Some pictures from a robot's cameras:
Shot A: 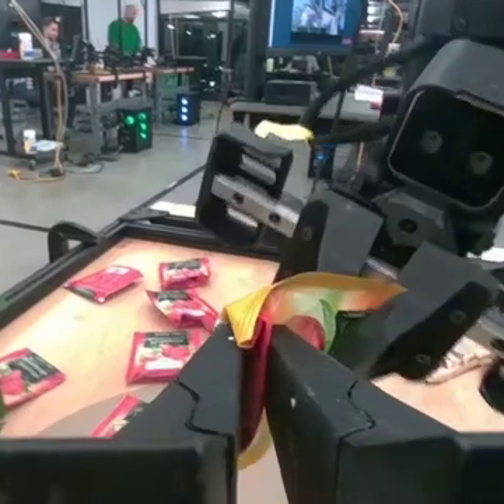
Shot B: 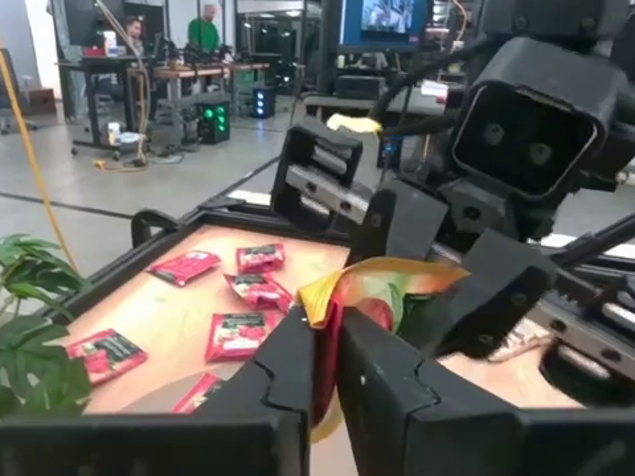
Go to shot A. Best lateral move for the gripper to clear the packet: right.
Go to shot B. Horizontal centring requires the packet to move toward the right.
